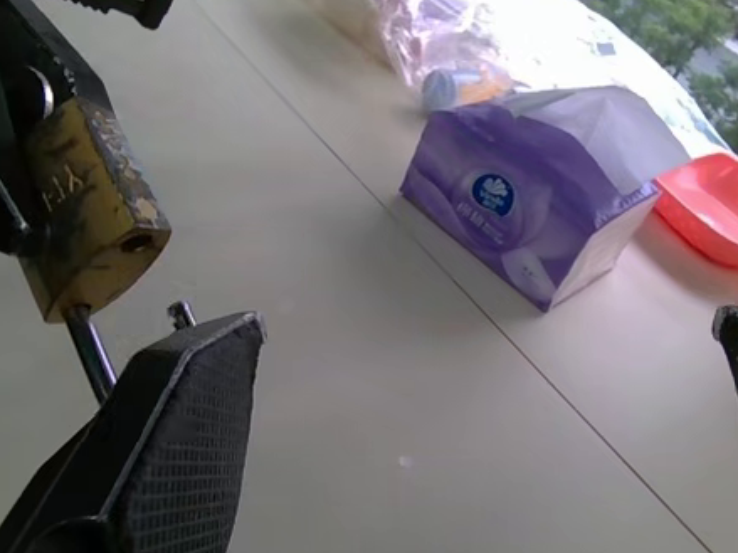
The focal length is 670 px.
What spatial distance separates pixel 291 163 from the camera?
1.397 ft

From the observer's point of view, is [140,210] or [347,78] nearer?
[140,210]

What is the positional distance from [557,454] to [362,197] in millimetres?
200

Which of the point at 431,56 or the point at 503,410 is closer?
the point at 503,410

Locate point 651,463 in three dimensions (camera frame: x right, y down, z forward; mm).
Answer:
(132, 87, 298)

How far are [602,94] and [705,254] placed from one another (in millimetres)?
217

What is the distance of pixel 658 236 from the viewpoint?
1.577 ft

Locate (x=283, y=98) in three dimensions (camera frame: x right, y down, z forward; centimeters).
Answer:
(-6.1, -12.8, 48.7)

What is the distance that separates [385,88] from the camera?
0.54 m

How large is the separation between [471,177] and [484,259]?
0.157 ft

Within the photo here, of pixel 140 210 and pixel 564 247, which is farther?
pixel 564 247

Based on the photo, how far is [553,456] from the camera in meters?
0.29

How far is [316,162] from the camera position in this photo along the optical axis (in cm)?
43.6

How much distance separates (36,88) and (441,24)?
1.270ft

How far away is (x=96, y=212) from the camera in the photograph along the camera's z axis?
0.11m

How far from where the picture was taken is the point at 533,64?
0.45m

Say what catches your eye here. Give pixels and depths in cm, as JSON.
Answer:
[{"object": "padlock", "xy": [83, 215], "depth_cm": 10.8}]

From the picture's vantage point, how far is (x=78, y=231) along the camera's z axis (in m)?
0.11
